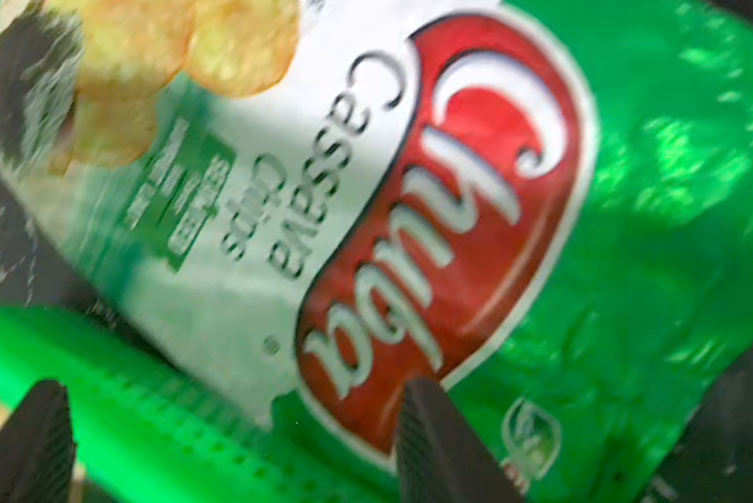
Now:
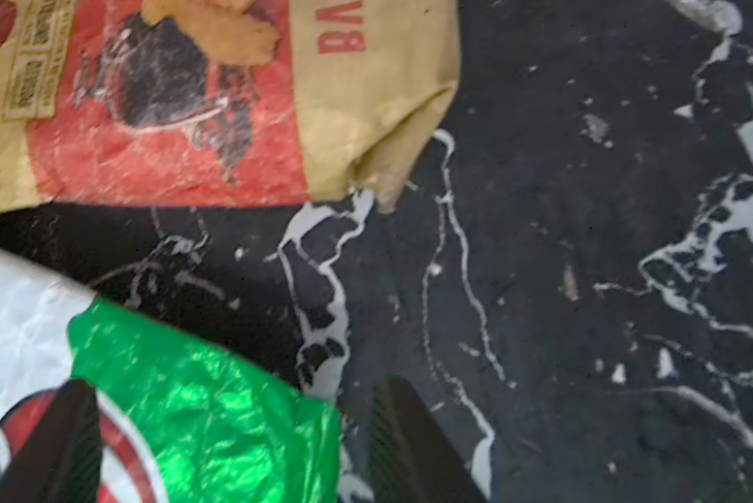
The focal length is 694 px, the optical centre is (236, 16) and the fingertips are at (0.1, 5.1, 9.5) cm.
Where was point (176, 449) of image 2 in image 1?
[619, 95]
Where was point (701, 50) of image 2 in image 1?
out of view
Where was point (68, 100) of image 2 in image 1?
out of view
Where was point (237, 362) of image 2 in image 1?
[723, 16]
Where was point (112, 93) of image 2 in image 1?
out of view
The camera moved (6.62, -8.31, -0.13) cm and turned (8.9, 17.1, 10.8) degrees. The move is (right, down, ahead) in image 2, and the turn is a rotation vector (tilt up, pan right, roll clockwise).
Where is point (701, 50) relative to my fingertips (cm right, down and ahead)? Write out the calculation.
In image 1: out of view, so can't triangulate
Estimated depth ≈ 20.3 cm
Right of the camera = (x − centre x) × depth ÷ focal length = (701 − 236) × 20.3 ÷ 694 = 13.6 cm
Down from the camera = (y − centre y) × depth ÷ focal length = (50 − 16) × 20.3 ÷ 694 = 1.0 cm
From the fingertips = (right, down, depth) − fingertips = (13.6, 1.0, 20.3) − (0.1, 5.1, 9.5) = (13.5, -4.1, 10.8) cm
Between the fingers? no
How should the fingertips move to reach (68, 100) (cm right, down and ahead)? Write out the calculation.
In image 1: out of view, so can't triangulate
Estimated depth ≈ 21.9 cm
Right of the camera ≈ -5.3 cm
Down from the camera ≈ 2.5 cm
From the fingertips = (right, down, depth) − fingertips = (-5.3, 2.5, 21.9) − (0.1, 5.1, 9.5) = (-5.4, -2.6, 12.4) cm
Between the fingers? no
